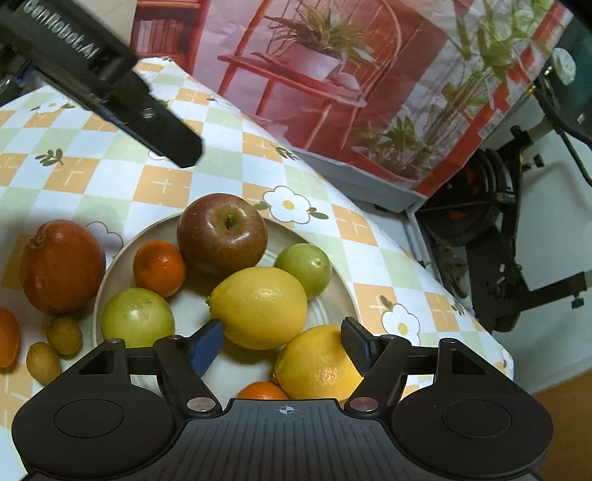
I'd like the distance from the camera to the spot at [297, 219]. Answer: It's roughly 29.2 centimetres from the lens.
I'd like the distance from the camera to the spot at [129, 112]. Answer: It's roughly 8.2 centimetres from the lens.
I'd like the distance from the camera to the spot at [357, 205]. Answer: It's roughly 116.8 centimetres from the lens.
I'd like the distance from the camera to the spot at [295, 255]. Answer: It's roughly 20.7 centimetres from the lens.
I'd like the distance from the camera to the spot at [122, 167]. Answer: It's roughly 24.5 centimetres from the lens.
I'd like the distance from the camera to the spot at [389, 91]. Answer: It's roughly 69.1 centimetres from the lens.
